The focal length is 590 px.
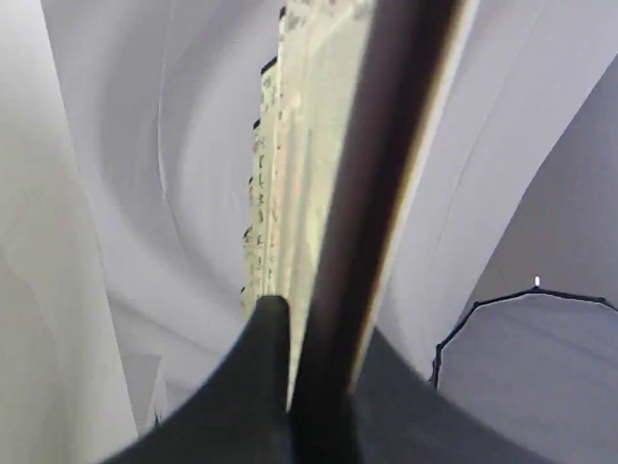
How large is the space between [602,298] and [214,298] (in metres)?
1.58

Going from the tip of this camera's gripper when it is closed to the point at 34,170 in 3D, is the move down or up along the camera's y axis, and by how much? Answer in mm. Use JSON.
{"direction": "up", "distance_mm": 65}

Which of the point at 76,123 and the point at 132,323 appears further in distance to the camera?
the point at 132,323

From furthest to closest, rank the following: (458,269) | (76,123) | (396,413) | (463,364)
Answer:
(463,364) → (458,269) → (76,123) → (396,413)

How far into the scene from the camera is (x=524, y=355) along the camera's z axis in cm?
230.6

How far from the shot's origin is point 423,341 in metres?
2.29

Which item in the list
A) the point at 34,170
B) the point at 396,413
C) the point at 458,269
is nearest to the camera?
the point at 396,413

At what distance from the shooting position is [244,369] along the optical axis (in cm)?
8.7

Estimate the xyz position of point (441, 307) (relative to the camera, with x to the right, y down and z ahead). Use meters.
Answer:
(0.471, 0.270, 2.137)

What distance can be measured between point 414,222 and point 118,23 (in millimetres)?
932

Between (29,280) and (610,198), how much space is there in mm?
2181

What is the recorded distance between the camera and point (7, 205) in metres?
0.31

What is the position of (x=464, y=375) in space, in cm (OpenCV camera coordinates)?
(58.4, 53.8, 226.3)

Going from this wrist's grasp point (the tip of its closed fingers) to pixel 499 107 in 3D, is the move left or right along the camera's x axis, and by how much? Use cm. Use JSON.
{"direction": "right", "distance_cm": 45.3}

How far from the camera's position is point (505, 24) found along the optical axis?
125.2cm

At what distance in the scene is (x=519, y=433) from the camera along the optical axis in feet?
6.90

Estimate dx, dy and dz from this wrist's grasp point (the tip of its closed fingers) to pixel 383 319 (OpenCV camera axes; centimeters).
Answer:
(26.1, 27.4, 196.3)

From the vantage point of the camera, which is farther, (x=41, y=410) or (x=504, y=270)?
(x=504, y=270)

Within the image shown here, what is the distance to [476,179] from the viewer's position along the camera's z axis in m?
1.61

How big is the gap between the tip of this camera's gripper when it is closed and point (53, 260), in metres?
0.30

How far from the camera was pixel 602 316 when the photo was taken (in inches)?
94.88

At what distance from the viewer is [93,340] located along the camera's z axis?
503mm

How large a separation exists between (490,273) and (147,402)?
1349 millimetres

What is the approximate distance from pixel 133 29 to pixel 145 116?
0.718 ft

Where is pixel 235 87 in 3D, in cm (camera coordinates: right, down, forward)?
(-16.6, -32.4, 133.2)

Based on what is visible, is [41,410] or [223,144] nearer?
[41,410]

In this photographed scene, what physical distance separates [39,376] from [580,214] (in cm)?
213.7
